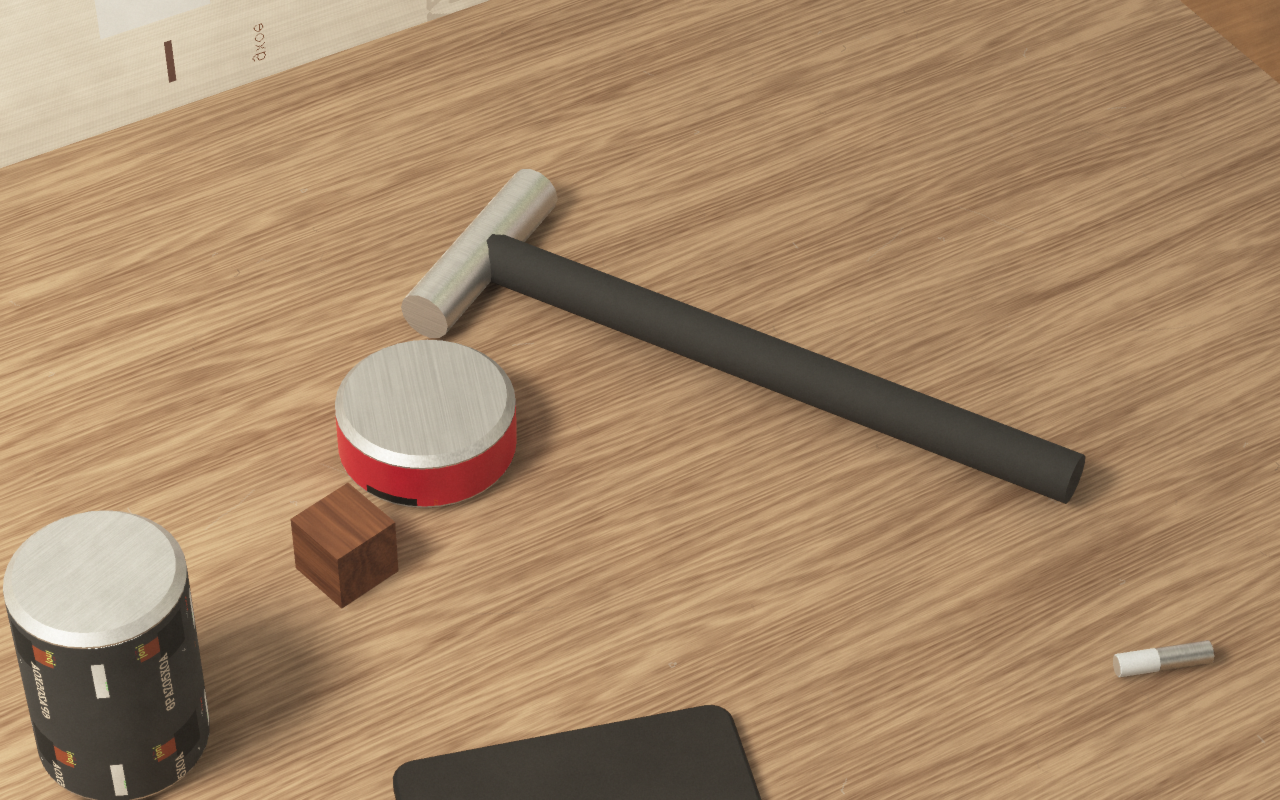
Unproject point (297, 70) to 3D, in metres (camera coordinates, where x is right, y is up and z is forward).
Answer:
(-0.189, 0.182, 1.541)

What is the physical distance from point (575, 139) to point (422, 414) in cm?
25.5

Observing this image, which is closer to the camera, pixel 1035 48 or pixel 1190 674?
pixel 1190 674

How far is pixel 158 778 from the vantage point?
118.2cm

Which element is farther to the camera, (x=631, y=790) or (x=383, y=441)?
(x=383, y=441)

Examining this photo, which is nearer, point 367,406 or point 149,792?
point 149,792

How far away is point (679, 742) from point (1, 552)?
0.331 meters

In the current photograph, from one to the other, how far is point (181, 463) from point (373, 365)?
0.103m

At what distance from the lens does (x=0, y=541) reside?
1.293 metres

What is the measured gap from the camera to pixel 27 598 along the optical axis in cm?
112.4

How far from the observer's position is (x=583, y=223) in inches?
57.30

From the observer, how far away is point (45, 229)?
144.5cm

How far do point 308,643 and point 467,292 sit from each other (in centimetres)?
22.2

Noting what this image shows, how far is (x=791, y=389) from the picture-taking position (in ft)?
4.434

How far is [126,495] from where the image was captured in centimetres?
131.4

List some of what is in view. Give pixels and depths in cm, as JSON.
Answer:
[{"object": "cube", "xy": [344, 545], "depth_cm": 125.0}, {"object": "hammer", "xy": [717, 343], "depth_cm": 136.2}]

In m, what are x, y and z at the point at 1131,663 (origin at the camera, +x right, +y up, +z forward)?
(0.218, -0.117, 1.240)

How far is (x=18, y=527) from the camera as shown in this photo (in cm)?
129.9
